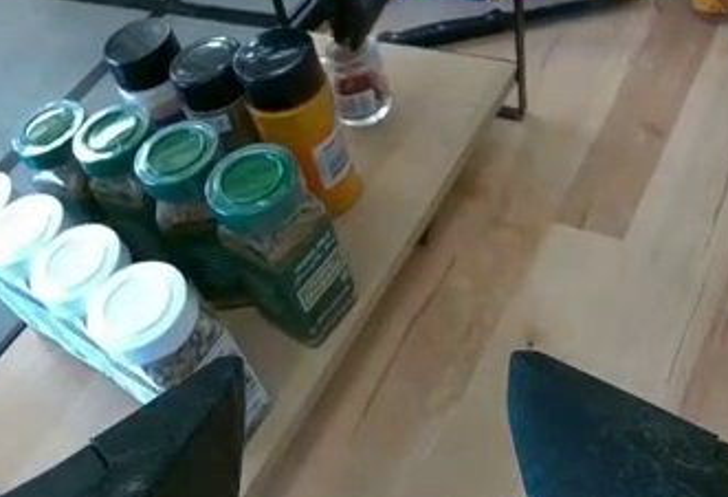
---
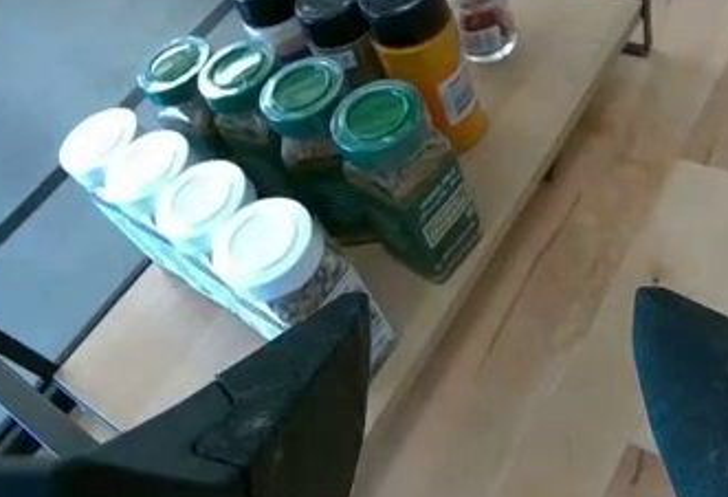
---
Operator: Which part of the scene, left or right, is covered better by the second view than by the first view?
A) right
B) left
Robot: B
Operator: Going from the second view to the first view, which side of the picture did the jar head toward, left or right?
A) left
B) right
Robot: A
